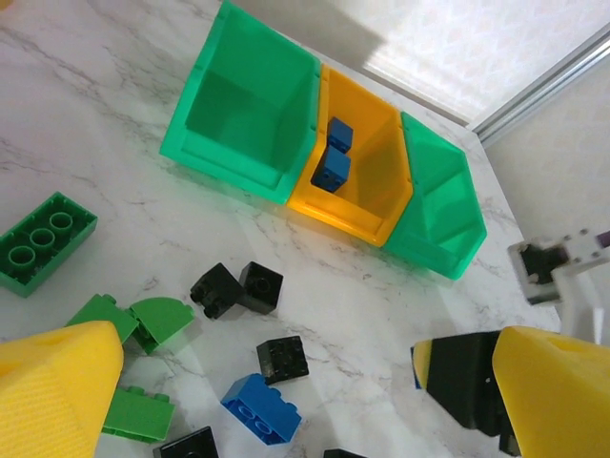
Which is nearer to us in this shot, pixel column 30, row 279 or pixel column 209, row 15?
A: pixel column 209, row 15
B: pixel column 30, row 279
B
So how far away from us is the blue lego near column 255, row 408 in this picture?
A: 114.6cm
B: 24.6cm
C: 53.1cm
B
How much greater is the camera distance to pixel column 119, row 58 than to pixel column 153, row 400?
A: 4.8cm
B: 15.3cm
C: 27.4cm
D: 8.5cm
B
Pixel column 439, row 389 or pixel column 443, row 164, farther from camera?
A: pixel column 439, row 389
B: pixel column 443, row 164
B
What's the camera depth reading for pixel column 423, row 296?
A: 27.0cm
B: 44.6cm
B
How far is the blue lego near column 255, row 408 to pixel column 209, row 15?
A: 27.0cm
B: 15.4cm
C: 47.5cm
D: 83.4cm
C
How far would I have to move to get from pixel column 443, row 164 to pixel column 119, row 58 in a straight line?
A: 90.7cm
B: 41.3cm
B
